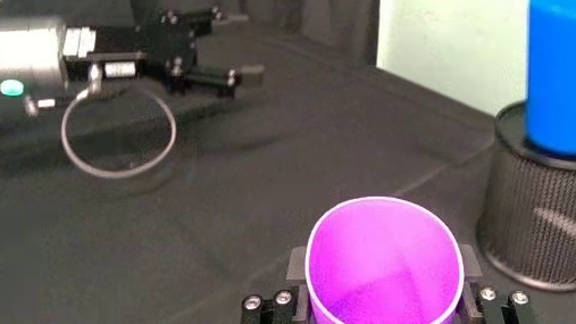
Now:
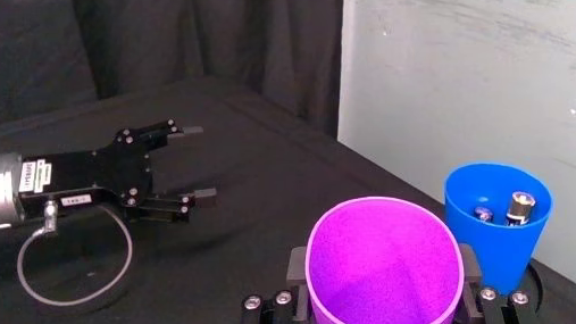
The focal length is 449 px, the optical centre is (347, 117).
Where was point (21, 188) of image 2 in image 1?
[65, 51]
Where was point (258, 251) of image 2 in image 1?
[304, 152]
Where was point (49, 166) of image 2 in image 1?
[93, 35]
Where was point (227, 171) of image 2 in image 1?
[269, 90]
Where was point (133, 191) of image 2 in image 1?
[178, 61]
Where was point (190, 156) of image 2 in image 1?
hidden
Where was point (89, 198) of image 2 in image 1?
[133, 68]
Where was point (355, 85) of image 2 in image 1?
[393, 38]
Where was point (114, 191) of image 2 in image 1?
[158, 59]
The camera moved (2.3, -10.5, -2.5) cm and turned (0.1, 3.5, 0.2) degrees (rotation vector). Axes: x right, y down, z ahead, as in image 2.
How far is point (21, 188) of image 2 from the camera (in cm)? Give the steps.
In image 1: (65, 51)
Lens distortion: small
Corrected for the turn = (65, 51) rotated by (-0.1, -3.5, -0.2) degrees = (25, 50)
Disparity in y = 50 - 188 = -138 px
Pixels from centre = 50 - 117 = -67 px
Depth = (focal length × move down - pixels from centre × move ahead) / disparity = (449 × (-10.5) - (-67) × (-2.5)) / (-138) = (-4714.5 - 167.5) / (-138) = -4882 / (-138) = 35.4 cm
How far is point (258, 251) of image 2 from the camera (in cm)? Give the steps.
In image 1: (304, 152)
Lens distortion: small
Corrected for the turn = (304, 152) rotated by (-0.1, -3.5, -0.2) degrees = (276, 153)
Disparity in y = 153 - 251 = -98 px
Pixels from centre = 153 - 117 = 36 px
Depth = (focal length × move down - pixels from centre × move ahead) / disparity = (449 × (-10.5) - 36 × (-2.5)) / (-98) = (-4714.5 - (-90)) / (-98) = -4624.5 / (-98) = 47.2 cm
